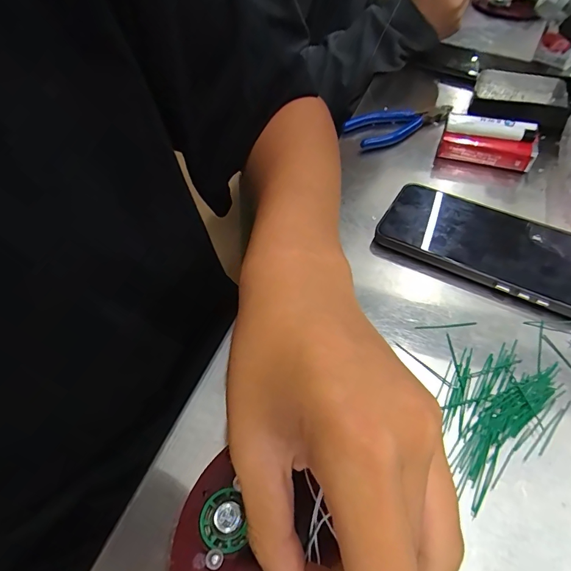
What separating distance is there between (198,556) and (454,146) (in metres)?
0.390

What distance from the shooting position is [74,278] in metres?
0.339

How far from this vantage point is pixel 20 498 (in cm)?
31.2

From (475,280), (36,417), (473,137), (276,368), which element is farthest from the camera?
(473,137)

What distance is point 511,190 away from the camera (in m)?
0.376

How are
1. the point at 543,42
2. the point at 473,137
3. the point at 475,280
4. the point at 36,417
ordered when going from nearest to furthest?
the point at 475,280 < the point at 36,417 < the point at 473,137 < the point at 543,42

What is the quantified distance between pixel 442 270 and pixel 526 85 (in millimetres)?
311

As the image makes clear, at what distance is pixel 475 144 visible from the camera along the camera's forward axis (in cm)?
37.5

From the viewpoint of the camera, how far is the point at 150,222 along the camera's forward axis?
0.316 metres

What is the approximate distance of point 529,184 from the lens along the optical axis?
1.192ft

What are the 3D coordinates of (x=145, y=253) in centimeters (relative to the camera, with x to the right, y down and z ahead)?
(-11.3, -2.6, 32.9)

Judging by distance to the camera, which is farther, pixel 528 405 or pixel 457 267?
pixel 457 267

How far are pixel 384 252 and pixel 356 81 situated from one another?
1.028 feet

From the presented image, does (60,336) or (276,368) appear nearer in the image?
(276,368)

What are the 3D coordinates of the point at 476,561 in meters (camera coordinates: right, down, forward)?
(0.095, 0.137, 0.191)

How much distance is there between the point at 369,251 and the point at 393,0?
1.164 ft

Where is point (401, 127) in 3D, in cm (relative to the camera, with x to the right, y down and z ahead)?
(12.9, -17.6, 43.3)

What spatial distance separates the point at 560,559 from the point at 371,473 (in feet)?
0.502

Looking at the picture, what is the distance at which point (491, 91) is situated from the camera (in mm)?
460

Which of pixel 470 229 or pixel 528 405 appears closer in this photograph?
pixel 528 405

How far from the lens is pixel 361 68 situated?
1.708 feet

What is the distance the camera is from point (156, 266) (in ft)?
1.087

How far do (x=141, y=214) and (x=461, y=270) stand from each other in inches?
9.83
